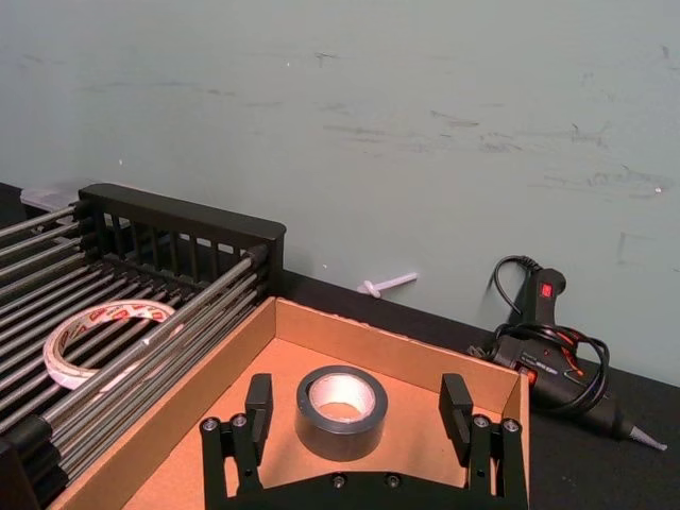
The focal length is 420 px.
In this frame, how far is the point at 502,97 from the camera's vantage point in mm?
323

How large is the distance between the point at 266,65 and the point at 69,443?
33.8cm

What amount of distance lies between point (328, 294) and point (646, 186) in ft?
0.95

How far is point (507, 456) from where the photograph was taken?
14.6 cm

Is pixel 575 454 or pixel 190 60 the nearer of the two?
pixel 575 454

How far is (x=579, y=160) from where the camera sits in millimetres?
319

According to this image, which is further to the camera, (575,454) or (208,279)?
(208,279)

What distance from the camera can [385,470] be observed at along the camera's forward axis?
25.8 centimetres

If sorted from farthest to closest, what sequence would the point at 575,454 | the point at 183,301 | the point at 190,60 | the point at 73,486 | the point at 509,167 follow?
1. the point at 190,60
2. the point at 183,301
3. the point at 509,167
4. the point at 575,454
5. the point at 73,486

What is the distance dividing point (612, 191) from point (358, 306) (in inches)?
9.43

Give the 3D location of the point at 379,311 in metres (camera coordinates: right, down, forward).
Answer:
(0.037, 0.051, 0.418)

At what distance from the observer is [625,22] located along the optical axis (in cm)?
27.7

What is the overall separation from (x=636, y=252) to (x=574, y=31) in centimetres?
17.4

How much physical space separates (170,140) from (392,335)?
1.120ft

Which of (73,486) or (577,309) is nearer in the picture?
(73,486)

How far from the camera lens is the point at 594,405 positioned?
0.28 m

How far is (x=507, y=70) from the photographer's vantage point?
315mm

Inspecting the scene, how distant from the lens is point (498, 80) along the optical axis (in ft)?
1.05

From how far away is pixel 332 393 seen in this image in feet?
0.97

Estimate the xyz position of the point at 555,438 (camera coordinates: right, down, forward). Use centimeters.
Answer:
(14.8, 12.4, 28.9)

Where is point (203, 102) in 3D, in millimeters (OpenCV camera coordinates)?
(-145, -166, 435)

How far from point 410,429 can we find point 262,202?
0.925 feet

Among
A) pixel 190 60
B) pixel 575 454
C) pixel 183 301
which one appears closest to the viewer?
pixel 575 454
